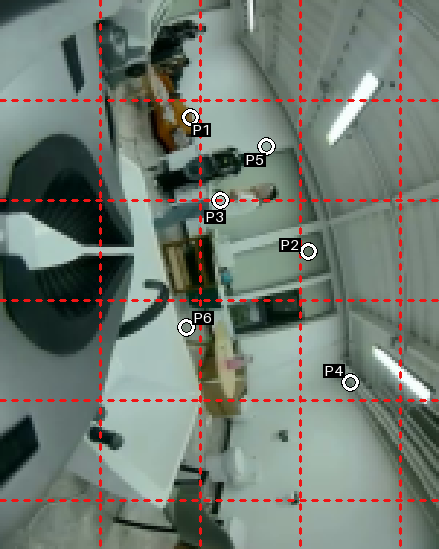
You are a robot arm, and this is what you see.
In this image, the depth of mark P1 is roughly 2.55 m.
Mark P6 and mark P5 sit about 3.39 m from each other.
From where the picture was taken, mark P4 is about 2.53 m away.
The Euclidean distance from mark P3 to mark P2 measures 2.11 m.
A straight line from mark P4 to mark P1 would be 5.86 m long.
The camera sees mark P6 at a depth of 2.39 m.
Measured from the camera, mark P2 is 2.99 m away.
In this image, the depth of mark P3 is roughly 1.73 m.
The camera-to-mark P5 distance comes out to 2.65 m.
